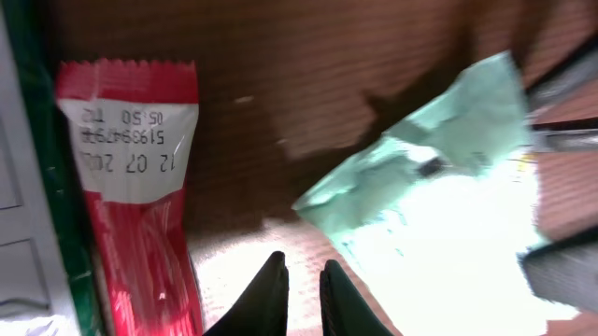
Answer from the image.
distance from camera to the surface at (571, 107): 13 cm
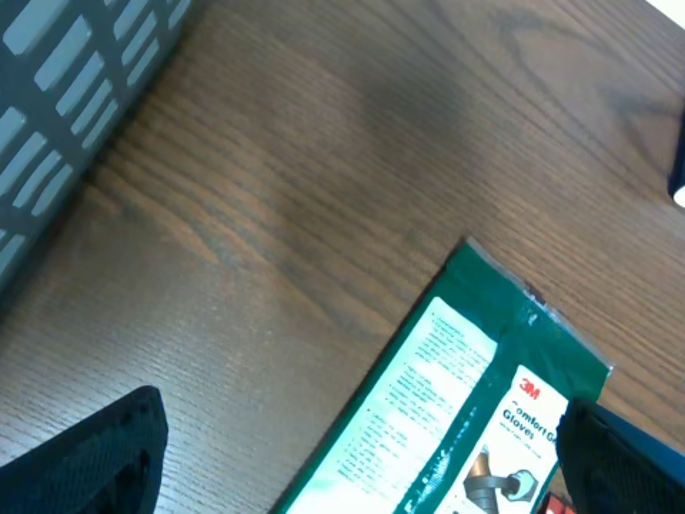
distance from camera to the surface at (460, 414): 27 cm
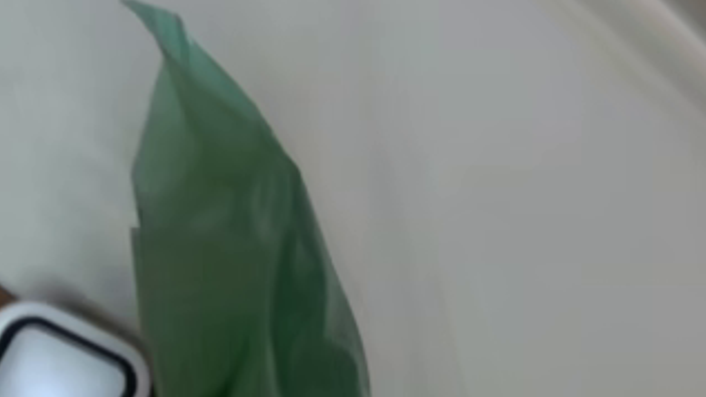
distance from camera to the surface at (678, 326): 32 cm
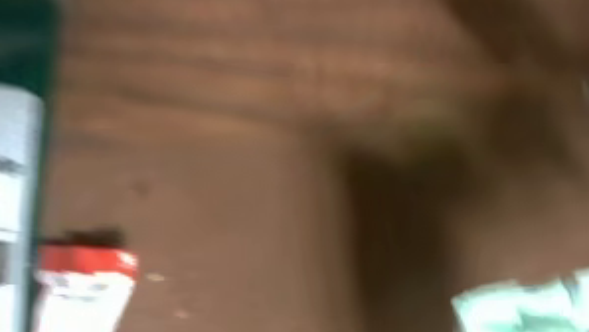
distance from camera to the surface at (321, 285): 28 cm
